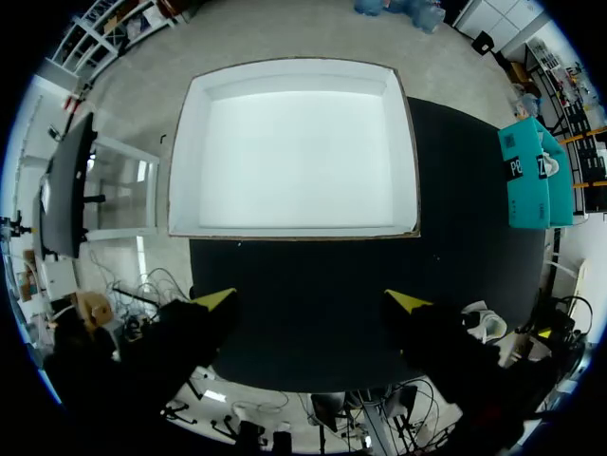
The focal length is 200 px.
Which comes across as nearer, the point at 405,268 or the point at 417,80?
the point at 405,268

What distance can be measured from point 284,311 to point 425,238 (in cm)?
31.5

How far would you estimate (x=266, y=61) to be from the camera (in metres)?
0.249

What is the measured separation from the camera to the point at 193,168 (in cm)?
31.9

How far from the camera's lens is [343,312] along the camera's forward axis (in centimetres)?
35.8

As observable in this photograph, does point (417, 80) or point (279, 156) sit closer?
point (279, 156)

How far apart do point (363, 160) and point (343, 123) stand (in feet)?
0.268

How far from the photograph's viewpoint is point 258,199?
35.5 cm

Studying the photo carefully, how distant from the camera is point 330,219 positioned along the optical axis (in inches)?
13.93

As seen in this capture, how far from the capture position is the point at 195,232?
275 millimetres

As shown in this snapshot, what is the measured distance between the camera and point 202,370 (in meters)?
1.141

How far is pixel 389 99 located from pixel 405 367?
606 millimetres

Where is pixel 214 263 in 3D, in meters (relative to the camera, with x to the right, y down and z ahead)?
(-0.183, 0.078, 0.359)

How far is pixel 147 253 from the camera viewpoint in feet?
3.874

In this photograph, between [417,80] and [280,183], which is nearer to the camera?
[280,183]

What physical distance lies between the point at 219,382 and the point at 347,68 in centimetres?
200.2

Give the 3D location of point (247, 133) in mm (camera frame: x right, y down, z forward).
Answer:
(-119, -177, 351)

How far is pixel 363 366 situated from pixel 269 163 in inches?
18.89

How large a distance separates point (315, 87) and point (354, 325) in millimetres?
485

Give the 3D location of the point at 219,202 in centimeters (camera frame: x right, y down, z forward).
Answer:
(-16.9, -4.0, 35.6)

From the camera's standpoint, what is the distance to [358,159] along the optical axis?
350 millimetres
